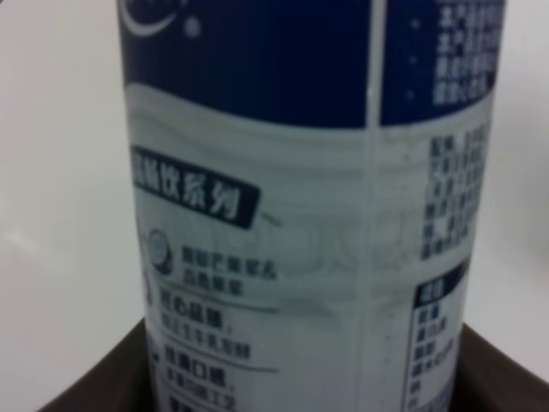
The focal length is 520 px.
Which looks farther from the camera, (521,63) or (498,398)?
(521,63)

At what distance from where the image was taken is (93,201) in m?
0.412

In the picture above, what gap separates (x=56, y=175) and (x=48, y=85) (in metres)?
0.085

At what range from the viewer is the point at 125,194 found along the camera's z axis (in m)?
0.413

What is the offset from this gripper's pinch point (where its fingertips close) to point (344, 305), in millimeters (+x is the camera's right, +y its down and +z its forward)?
(6, -13, -43)

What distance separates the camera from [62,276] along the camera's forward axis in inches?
15.49

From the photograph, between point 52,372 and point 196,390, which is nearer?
point 196,390

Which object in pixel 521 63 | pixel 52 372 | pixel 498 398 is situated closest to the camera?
pixel 498 398

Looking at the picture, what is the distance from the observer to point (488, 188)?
0.389 metres

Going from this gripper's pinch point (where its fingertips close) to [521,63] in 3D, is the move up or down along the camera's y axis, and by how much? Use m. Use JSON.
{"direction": "up", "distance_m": 0.141}

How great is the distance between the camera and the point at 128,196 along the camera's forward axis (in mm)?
412

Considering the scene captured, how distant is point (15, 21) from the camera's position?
18.63 inches

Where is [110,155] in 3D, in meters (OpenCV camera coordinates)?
(-0.135, -0.041, 0.425)

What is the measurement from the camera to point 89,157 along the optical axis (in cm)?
42.6

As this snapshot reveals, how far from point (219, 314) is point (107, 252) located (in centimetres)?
34.3

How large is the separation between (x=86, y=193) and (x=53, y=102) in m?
0.091

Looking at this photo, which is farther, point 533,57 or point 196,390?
point 533,57

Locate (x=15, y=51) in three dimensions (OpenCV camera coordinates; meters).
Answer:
(-0.230, -0.137, 0.464)

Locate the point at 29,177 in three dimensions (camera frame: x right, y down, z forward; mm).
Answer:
(-199, -24, 424)

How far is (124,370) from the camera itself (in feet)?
0.258

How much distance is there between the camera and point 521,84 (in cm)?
41.0

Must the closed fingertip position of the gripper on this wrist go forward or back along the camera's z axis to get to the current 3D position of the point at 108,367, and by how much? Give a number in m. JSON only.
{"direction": "back", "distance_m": 0.041}

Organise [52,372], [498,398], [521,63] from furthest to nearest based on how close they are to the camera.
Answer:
[521,63], [52,372], [498,398]

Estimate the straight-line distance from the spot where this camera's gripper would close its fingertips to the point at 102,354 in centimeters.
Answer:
29.2

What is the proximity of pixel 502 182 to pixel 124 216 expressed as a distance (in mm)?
286

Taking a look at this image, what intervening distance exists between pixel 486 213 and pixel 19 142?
1.222 feet

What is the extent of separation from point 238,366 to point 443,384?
0.103 ft
